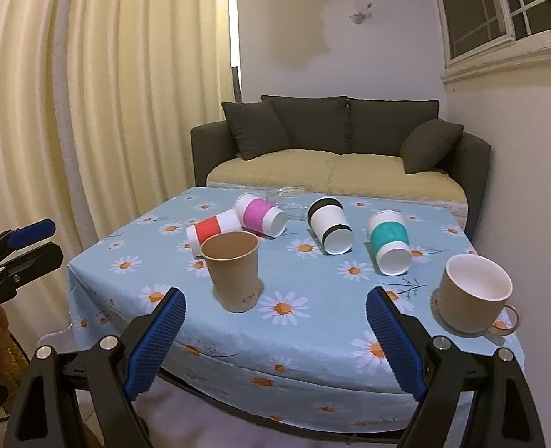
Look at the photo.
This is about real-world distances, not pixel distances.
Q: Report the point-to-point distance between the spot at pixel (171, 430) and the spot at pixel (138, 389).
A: 660 mm
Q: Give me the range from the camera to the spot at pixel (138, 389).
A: 60 mm
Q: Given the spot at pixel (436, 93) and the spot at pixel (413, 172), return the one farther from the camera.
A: The spot at pixel (436, 93)
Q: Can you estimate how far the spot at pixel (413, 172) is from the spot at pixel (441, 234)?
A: 616 mm
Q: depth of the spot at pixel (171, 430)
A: 456 mm
